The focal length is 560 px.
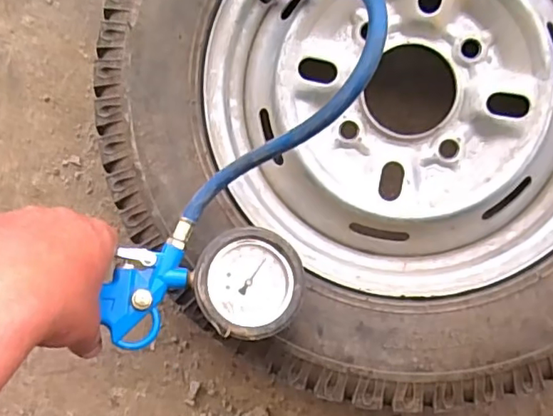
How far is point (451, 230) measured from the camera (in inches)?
18.36

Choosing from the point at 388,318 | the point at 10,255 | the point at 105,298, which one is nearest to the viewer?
the point at 10,255

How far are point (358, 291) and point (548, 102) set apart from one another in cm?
20.5

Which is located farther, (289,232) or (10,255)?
(289,232)

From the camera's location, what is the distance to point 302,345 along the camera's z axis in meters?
0.450

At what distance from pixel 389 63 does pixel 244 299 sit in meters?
0.274

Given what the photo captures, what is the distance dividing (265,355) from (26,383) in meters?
0.307

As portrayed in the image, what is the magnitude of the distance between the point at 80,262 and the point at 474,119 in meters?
0.321

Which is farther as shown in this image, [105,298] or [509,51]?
[509,51]

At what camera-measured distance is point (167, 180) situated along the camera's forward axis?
1.484 feet

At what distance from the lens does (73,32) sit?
57.7 centimetres

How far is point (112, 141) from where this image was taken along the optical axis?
0.469 m

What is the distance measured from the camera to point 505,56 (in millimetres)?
457

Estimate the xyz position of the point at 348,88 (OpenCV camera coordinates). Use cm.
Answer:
(4.5, -7.6, 36.4)

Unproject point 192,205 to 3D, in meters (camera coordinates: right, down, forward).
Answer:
(-0.064, -0.002, 0.428)

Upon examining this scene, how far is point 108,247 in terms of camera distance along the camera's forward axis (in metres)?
0.371

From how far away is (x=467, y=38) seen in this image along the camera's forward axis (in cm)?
46.1

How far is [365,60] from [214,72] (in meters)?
0.151

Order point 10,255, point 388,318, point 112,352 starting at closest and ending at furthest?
point 10,255 → point 388,318 → point 112,352

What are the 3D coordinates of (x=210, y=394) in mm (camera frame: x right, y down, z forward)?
(-69, 195, 583)

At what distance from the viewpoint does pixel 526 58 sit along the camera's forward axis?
44.8cm

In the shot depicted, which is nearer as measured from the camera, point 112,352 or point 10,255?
point 10,255

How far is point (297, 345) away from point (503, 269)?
0.174 metres
